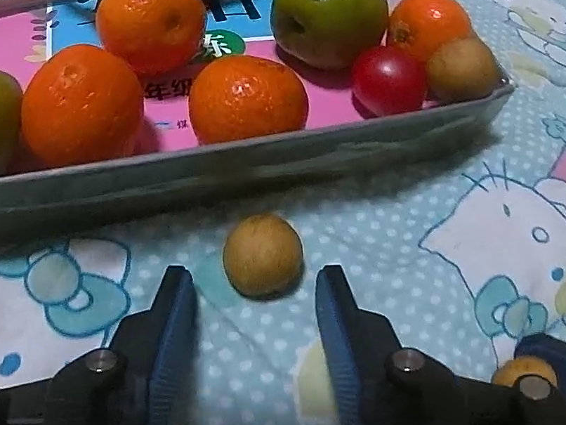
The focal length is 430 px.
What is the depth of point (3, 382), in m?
0.092
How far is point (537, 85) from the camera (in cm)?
20.1
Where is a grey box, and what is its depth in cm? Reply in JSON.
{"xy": [192, 185], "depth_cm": 12.0}
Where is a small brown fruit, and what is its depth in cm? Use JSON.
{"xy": [263, 255], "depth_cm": 11.6}
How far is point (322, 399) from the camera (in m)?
0.103
